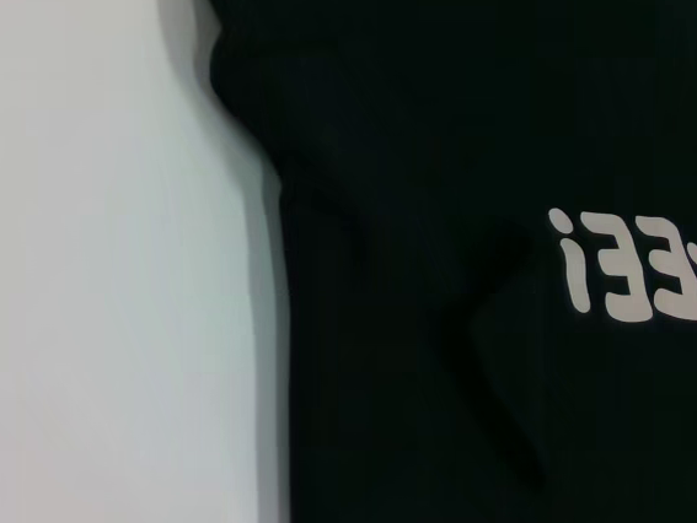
Query: Report the point-to-point distance between the shirt at (465,163) and the surface at (566,501). I need it in centimetres. A rough figure will do. Answer in JSON.
Result: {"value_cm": 14}
Query: Report the point-to-point distance between the surface at (193,426) and the surface at (550,339). I need it in centimetres. A rough figure will do. Answer in JSON.
Result: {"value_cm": 15}
Query: Report the point-to-point distance between the surface at (389,305) and the surface at (137,324). I need it in centimetres. A rough figure will do. Answer in JSON.
Result: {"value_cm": 8}
